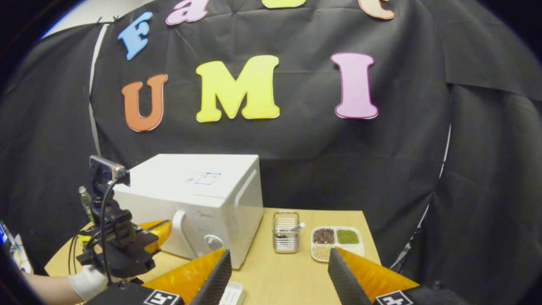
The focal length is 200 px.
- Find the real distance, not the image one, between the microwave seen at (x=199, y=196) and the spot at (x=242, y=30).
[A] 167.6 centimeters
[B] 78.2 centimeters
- B
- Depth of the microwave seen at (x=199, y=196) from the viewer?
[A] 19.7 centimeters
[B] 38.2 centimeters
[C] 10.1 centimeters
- B
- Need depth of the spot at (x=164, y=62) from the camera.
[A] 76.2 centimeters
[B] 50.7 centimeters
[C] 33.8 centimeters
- A
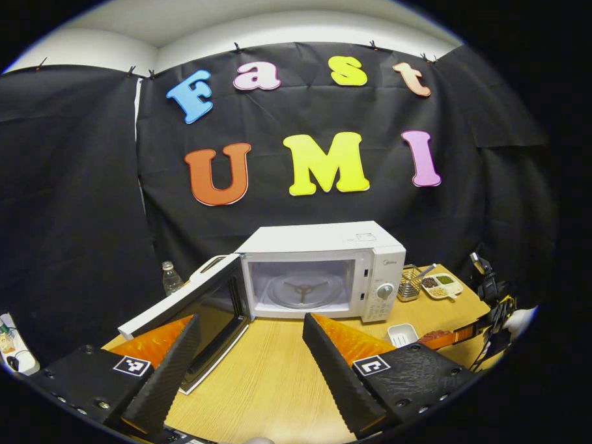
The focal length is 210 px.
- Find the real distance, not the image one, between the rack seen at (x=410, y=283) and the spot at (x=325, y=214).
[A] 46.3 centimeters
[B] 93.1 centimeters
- A
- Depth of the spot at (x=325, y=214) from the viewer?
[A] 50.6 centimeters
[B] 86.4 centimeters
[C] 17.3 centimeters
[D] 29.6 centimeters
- B
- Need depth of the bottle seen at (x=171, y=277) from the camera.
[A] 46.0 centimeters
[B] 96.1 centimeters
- A
